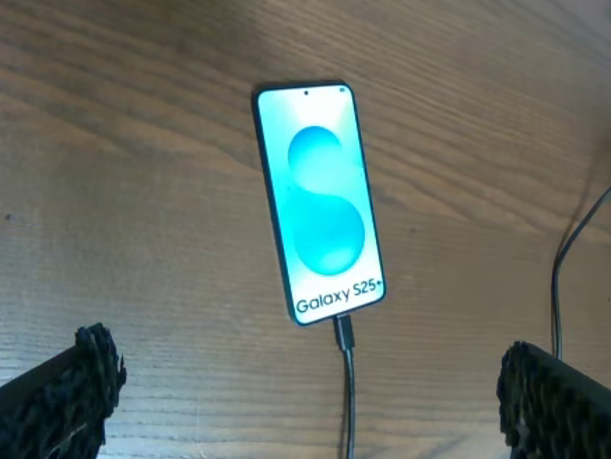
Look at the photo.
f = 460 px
At full length, the phone measures close to 6.2 inches.
In this image, the depth of the phone is roughly 12.0 inches.
